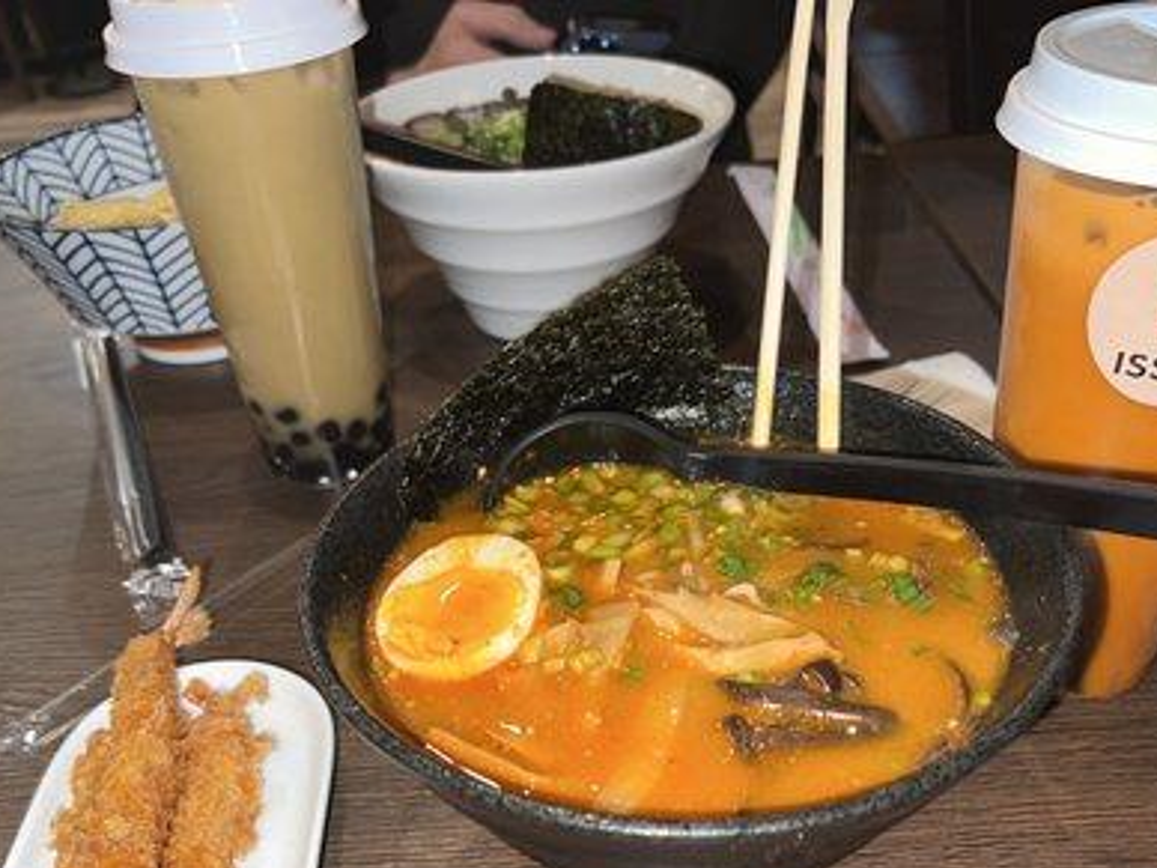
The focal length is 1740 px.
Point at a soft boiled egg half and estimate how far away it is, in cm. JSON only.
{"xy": [460, 607], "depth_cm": 52.6}
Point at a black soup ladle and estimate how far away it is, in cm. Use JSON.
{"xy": [949, 490], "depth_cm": 46.3}
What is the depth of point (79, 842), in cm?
50.8
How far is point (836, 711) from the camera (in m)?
0.490
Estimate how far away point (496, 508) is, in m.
0.576
